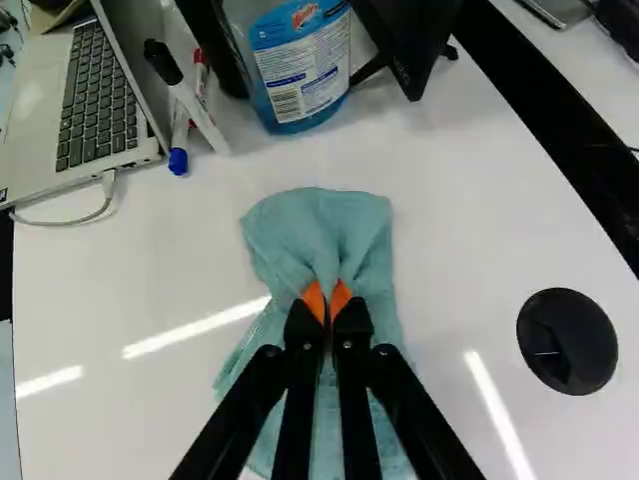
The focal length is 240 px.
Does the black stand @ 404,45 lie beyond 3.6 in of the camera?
yes
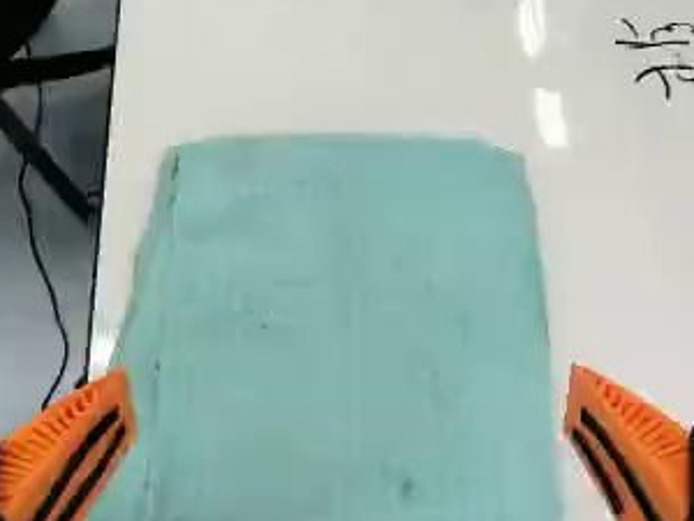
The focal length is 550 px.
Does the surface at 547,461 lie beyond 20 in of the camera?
no
